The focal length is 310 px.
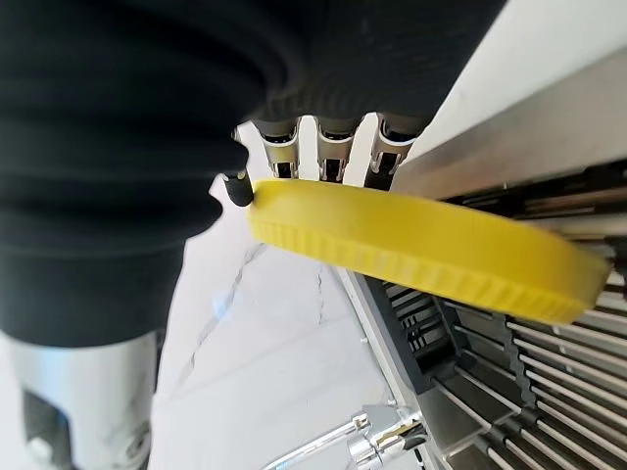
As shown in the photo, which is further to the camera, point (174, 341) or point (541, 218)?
point (174, 341)

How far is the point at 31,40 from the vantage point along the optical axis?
3.9 cm

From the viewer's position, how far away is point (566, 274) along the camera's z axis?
11.6 centimetres

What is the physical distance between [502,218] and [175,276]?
0.111 meters

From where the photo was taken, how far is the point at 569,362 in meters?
0.206

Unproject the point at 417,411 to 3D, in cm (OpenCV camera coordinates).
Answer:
(15.6, 21.0, 41.0)

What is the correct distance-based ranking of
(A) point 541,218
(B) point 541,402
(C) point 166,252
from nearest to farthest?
1. (C) point 166,252
2. (A) point 541,218
3. (B) point 541,402

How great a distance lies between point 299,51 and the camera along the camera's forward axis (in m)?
0.060

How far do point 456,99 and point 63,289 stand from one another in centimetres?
20.4

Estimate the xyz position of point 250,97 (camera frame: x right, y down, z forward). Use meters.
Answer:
(-0.010, -0.031, 0.061)

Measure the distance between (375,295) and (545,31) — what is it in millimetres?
289

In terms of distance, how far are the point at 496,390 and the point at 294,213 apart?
0.982 feet

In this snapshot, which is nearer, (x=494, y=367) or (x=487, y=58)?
(x=487, y=58)

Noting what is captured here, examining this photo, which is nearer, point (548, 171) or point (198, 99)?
point (198, 99)

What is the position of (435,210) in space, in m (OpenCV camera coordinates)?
(0.050, -0.016, 0.114)

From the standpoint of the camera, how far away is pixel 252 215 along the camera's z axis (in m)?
0.154

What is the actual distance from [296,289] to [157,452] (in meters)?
0.369

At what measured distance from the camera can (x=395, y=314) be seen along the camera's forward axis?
38.0cm

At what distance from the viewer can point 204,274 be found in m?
0.516

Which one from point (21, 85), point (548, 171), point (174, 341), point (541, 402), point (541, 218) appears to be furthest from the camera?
point (174, 341)

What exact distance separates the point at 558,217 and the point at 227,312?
46.5 cm

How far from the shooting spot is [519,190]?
18.2cm

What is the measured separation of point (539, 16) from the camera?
0.123 m
